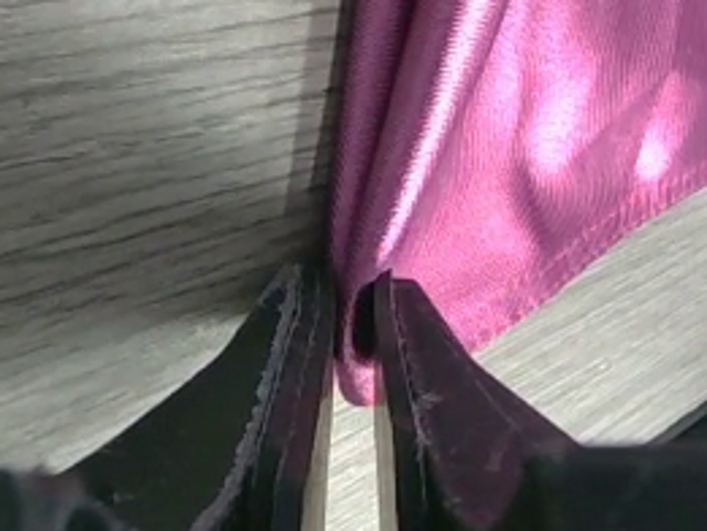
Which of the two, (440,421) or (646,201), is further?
(646,201)

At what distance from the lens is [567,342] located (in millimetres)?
241

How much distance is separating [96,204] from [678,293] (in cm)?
19.8

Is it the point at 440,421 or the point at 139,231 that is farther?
the point at 139,231

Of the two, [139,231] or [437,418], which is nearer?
[437,418]

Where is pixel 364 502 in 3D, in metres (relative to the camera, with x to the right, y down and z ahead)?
(0.002, 0.045, 0.211)

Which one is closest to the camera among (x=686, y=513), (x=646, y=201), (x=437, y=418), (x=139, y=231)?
(x=686, y=513)

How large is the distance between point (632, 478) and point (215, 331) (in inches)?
4.55

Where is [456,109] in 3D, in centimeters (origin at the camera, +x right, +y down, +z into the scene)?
(1.4, -2.1, 13.9)

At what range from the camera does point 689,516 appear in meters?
0.033

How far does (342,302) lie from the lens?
0.154 m

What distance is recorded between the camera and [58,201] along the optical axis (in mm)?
113

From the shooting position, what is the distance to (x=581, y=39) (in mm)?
164

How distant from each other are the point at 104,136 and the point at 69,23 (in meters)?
0.015

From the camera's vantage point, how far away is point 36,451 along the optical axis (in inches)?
5.28

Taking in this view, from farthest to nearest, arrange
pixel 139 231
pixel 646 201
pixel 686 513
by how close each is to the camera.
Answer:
pixel 646 201 → pixel 139 231 → pixel 686 513

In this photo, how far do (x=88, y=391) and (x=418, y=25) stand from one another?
0.061 meters

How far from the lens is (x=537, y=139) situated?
0.170m

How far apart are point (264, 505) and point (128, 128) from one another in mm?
52

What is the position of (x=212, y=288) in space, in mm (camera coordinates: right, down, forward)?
(-18, 3, 140)

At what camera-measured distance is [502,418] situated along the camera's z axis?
91 mm

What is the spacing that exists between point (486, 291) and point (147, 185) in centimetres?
7.9

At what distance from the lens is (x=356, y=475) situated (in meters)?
0.203
